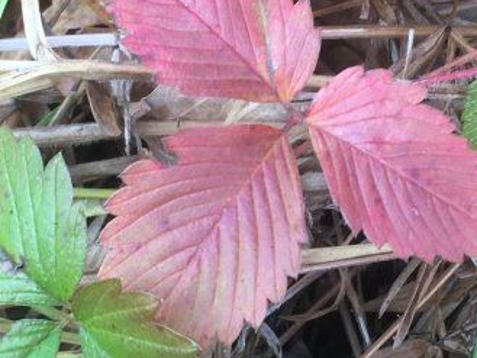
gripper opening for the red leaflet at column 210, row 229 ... 0.03 m.
